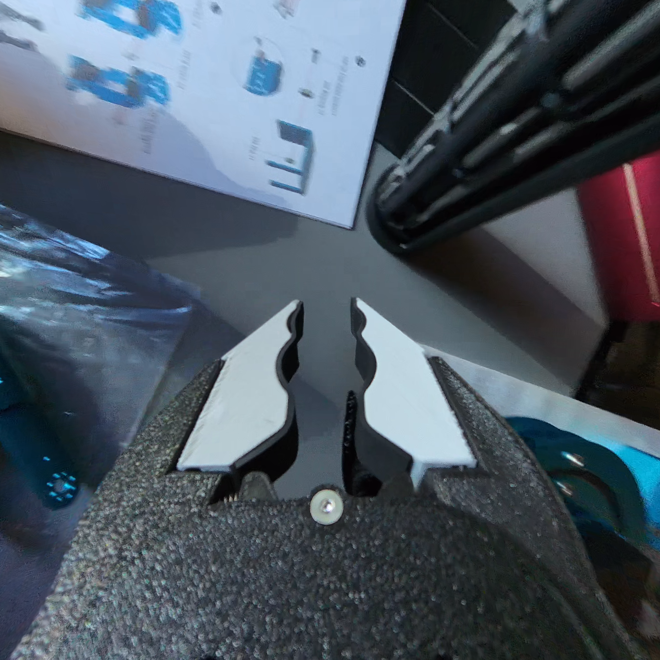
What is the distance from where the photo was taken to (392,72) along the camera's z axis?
0.596 ft

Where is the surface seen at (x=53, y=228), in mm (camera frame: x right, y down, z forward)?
(-160, -59, 160)

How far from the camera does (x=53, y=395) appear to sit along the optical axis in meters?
0.17

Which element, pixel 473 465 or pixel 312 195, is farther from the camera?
pixel 312 195

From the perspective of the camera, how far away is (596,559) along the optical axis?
0.11 metres

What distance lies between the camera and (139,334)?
0.17 metres

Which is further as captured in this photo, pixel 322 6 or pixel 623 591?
pixel 322 6

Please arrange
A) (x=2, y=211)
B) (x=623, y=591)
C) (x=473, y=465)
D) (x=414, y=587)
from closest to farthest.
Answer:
(x=414, y=587) → (x=473, y=465) → (x=623, y=591) → (x=2, y=211)

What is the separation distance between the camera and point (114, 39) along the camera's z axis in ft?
0.52

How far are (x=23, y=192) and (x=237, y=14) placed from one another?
0.530 ft

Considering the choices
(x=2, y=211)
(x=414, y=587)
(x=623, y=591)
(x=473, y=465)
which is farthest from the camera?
(x=2, y=211)

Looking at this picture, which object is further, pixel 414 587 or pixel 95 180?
pixel 95 180

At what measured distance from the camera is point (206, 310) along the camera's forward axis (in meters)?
0.18

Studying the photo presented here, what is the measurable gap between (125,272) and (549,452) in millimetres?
251

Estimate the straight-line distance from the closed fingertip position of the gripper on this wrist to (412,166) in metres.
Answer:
0.08

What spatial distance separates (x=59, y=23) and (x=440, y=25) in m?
0.23

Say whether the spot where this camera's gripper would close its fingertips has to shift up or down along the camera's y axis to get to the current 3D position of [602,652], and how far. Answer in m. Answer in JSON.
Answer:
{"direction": "down", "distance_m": 0.061}

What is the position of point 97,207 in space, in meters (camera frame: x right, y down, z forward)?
(-0.137, -0.072, 0.163)

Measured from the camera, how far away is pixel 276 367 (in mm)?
90

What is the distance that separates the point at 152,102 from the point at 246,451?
0.683 feet

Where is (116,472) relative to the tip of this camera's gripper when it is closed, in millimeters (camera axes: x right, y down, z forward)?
(-46, 47, -91)

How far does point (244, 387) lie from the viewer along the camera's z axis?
0.271 ft

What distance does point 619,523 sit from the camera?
0.463ft

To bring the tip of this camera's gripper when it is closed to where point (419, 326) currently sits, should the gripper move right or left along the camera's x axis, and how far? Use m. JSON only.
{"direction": "right", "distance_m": 0.066}

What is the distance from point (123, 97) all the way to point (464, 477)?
0.25 metres

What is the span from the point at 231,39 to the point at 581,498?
317 millimetres

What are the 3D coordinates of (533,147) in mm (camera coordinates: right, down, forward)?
(57, -51, 77)
